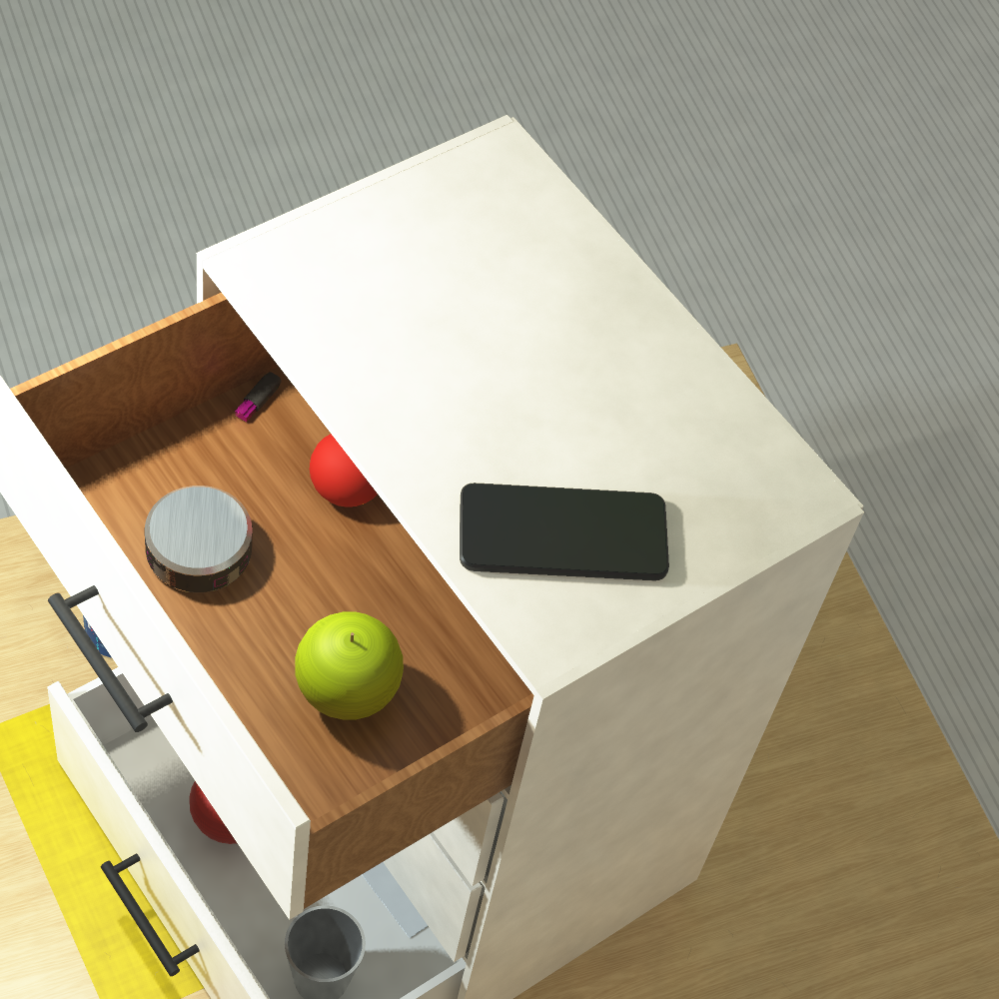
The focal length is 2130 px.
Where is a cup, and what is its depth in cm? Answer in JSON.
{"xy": [324, 951], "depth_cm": 207.1}
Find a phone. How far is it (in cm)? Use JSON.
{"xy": [562, 531], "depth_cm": 156.3}
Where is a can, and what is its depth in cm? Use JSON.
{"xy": [198, 538], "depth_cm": 168.9}
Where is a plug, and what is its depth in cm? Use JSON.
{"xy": [258, 396], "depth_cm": 180.0}
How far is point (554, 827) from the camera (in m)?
1.741
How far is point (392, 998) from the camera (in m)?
2.061
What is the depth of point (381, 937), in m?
2.095
